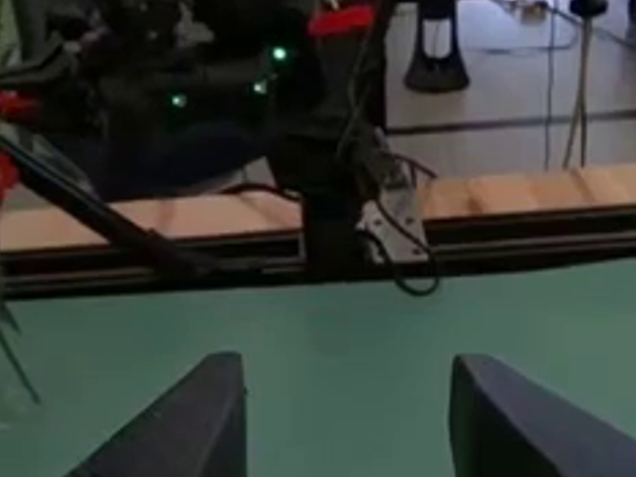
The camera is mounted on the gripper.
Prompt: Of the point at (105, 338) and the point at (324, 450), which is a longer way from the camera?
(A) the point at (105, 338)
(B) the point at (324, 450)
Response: (A)

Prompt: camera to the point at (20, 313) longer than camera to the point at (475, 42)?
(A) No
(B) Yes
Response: (A)

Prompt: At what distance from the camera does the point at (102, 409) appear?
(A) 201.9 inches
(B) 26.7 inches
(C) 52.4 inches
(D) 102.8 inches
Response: (B)

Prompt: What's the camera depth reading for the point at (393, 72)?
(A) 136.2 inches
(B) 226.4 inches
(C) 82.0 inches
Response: (A)

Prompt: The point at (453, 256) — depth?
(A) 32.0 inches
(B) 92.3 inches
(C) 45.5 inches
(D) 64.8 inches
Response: (A)

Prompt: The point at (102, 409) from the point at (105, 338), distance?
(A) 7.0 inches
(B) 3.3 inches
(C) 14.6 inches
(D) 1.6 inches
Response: (B)

